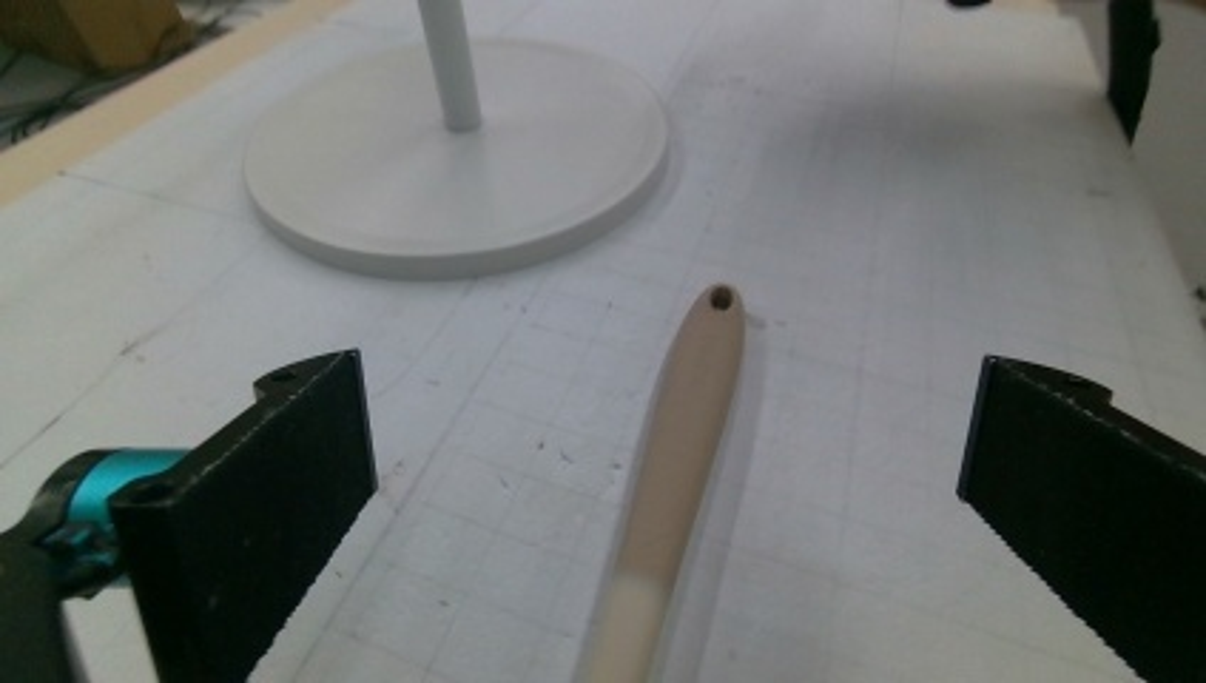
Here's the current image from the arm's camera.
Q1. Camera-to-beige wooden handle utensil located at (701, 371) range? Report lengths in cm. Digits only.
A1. 20.1

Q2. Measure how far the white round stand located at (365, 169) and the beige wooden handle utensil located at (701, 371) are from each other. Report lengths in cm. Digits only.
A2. 18.7

